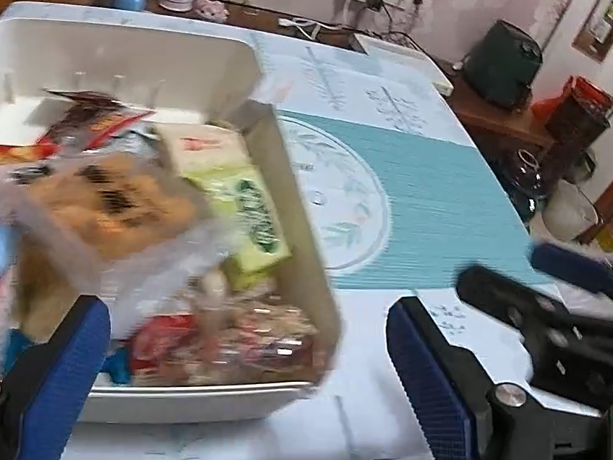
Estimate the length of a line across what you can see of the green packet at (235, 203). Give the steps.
True size ≈ 6.5 cm
Opposite edges: (221, 167), (263, 271)
Size in the image = √((263 − 221)² + (271 − 167)²) = 112 px
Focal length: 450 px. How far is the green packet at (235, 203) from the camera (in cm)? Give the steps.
Distance = focal length × true size / size in the image = 450 × 6.5 / 112 = 26.1 cm
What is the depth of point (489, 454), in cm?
6.1
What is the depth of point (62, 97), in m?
0.402
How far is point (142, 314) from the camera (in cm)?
16.8
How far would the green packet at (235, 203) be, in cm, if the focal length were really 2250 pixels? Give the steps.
Distance = focal length × true size / size in the image = 2250 × 6.5 / 112 = 130.6 cm
